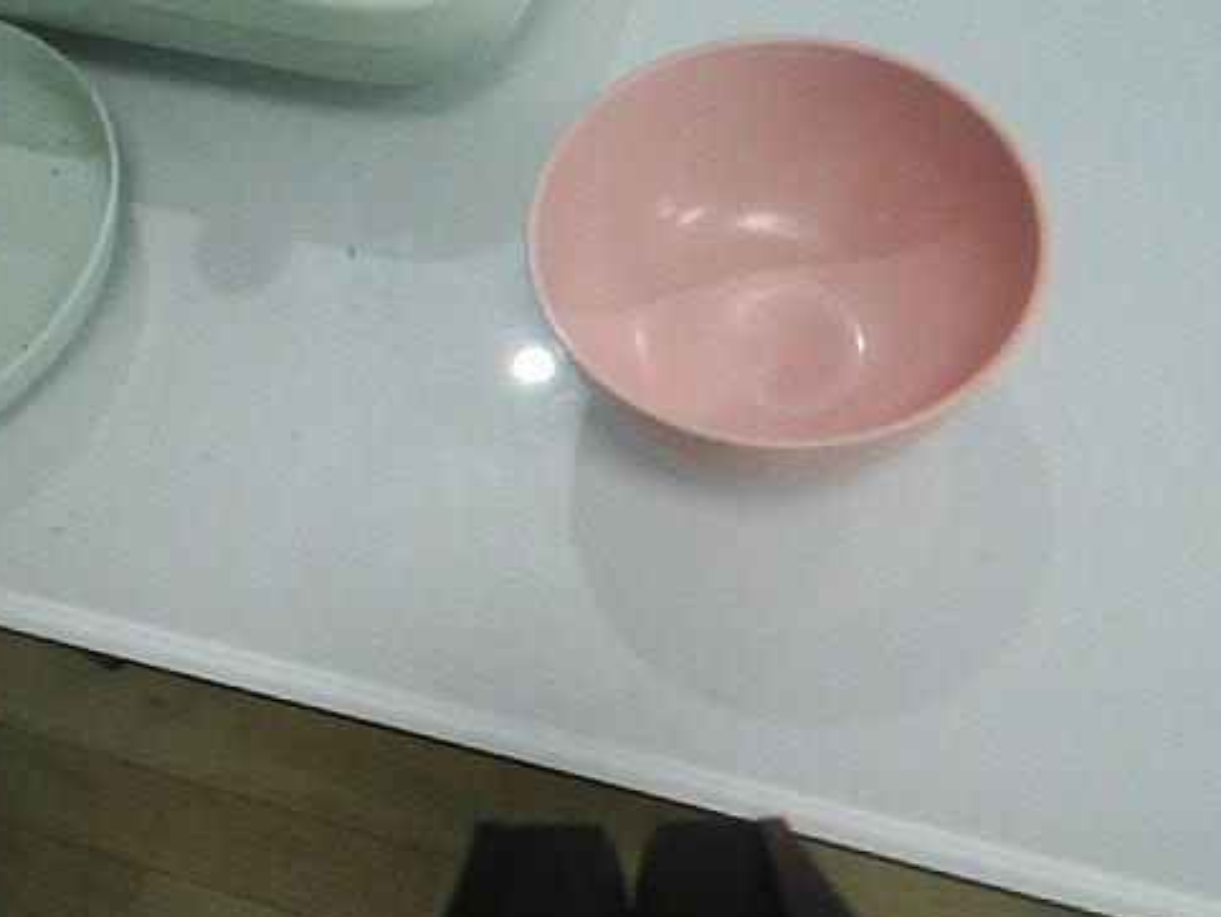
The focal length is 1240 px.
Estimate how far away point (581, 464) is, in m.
0.367
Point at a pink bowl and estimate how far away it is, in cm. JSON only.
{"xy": [786, 234], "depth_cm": 38.5}
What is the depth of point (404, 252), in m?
0.401
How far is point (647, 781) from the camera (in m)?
0.327
